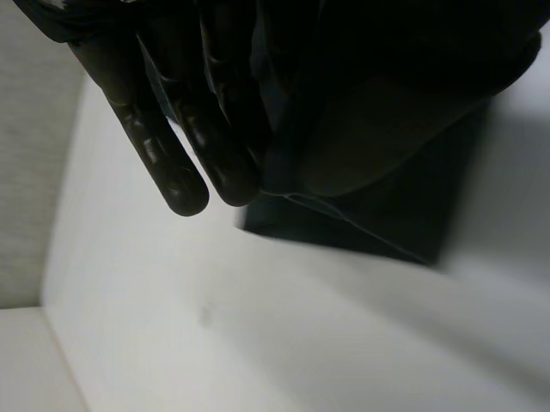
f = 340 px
How far does the spot at pixel (61,336) lie from the point of view of this shot?
Answer: approx. 618 mm
Depth estimate for the spot at pixel (52,215), please.
Answer: approx. 715 mm
The spot at pixel (23,296) is how far from the camera?
Answer: approx. 717 mm
how far between the spot at pixel (52,215) and the spot at pixel (80,175)
Answer: approx. 149 mm
Not the pixel distance, the real one: how far is the spot at pixel (64,104) from the spot at pixel (23,296)?
Answer: approx. 418 mm
What's the z-distance of the spot at pixel (64,104) from the camera?
Answer: approx. 676 mm
Estimate the real-world distance between the spot at pixel (39,63) and the spot at pixel (61,336).
Answer: approx. 516 mm
